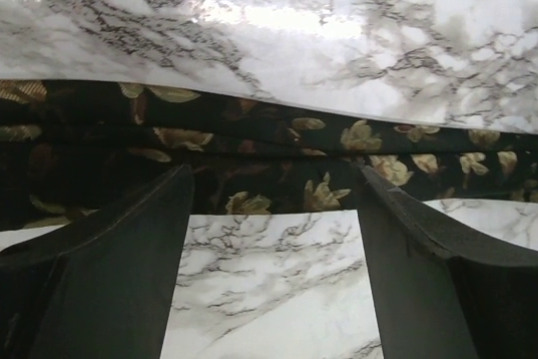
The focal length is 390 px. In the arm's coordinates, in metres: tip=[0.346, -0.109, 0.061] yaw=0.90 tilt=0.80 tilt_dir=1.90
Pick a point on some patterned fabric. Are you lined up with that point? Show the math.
Patterned fabric: at (57, 149)
Going straight down, the gripper lands at: (229, 146)
Offset right in the image ≈ -0.071 m
Offset up in the image ≈ 0.009 m
Image right, in the arm's axes = (cos(yaw), sin(yaw)) = (cos(0.90), sin(0.90)) = (0.622, 0.783)
Image up, in the arm's axes = (-sin(yaw), cos(yaw)) = (-0.783, 0.622)
Move = offset right × image right + offset up × image up = -0.071 × (0.622, 0.783) + 0.009 × (-0.783, 0.622) = (-0.051, -0.050) m
New position = tip + move = (0.346, -0.109) + (-0.051, -0.050) = (0.295, -0.159) m
Length of the move = √((-0.051)² + (-0.050)²) = 0.071 m
Lined up (within 0.02 m)? 0.071 ≥ 0.02, so no
